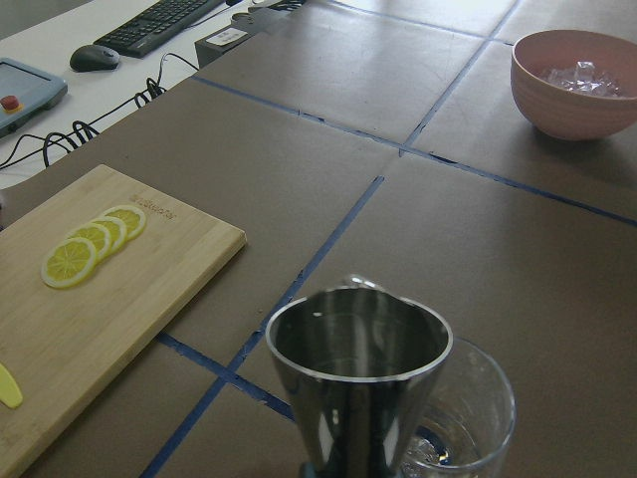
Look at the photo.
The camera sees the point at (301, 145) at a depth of 65.1 centimeters.
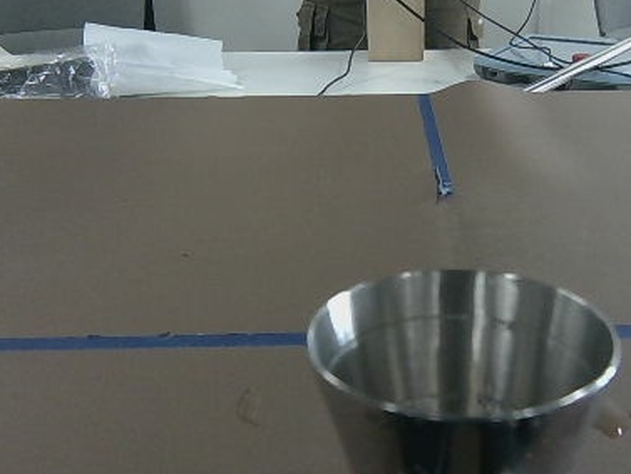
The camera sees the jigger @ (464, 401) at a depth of 21.3 centimeters.
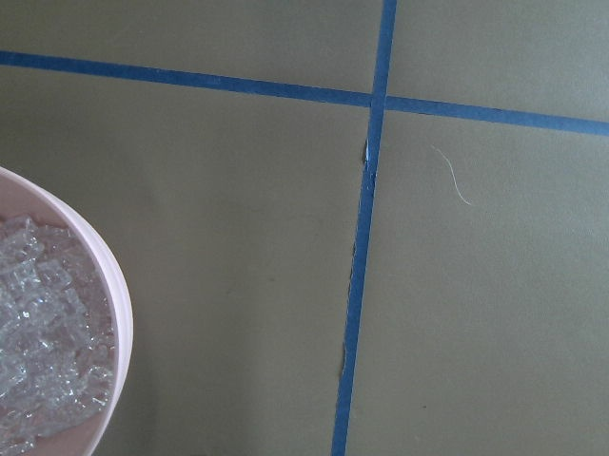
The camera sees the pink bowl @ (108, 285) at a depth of 22.7 centimeters.
